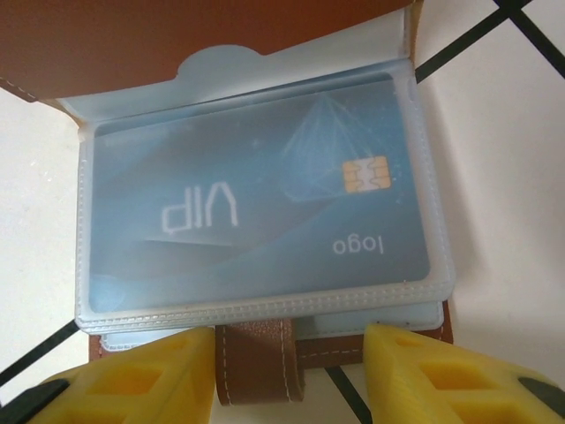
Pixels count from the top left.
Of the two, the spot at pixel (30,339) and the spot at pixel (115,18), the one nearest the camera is the spot at pixel (115,18).
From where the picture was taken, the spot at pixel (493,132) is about 9.6 centimetres away.
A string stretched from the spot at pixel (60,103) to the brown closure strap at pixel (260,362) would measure 8.8 centimetres.
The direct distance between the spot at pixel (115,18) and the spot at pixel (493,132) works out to 9.8 centimetres.
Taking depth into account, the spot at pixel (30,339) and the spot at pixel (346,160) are 11.6 centimetres apart.
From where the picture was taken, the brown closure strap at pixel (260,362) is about 8.7 centimetres away.
